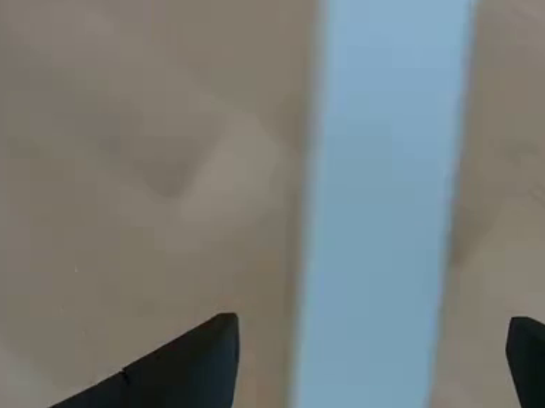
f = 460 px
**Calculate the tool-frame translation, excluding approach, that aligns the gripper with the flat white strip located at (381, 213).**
0.4 inches to the right and 0.4 inches up, then it's aligned.

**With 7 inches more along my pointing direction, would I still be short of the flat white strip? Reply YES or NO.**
NO

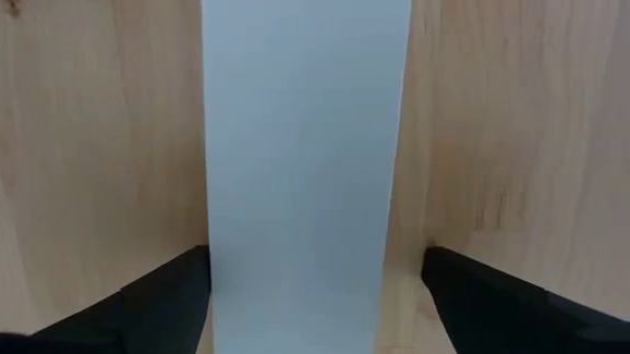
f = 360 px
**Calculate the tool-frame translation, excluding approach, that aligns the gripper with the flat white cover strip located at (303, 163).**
0.2 inches to the left and 1.3 inches up, then it's aligned.

